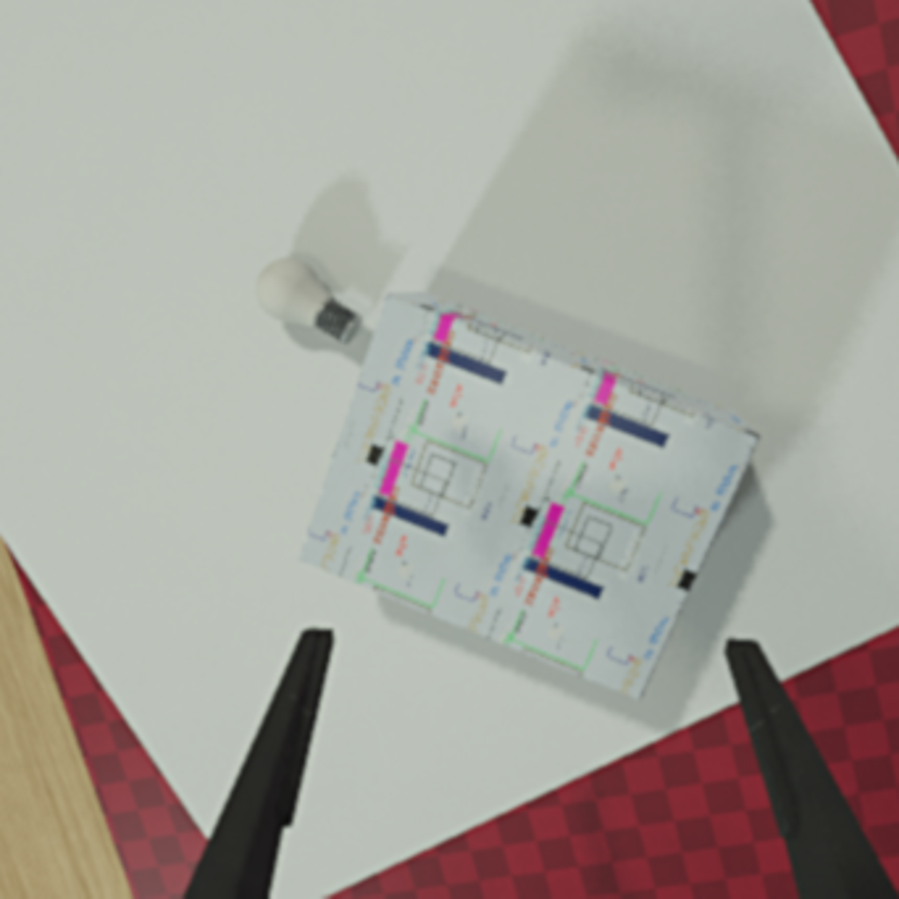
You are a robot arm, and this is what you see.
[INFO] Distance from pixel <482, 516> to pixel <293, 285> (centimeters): 11
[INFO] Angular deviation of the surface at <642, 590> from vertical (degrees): 90
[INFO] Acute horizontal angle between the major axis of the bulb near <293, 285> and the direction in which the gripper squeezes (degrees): 29
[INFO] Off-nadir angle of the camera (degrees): 16
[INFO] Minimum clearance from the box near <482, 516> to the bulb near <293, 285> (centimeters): 2
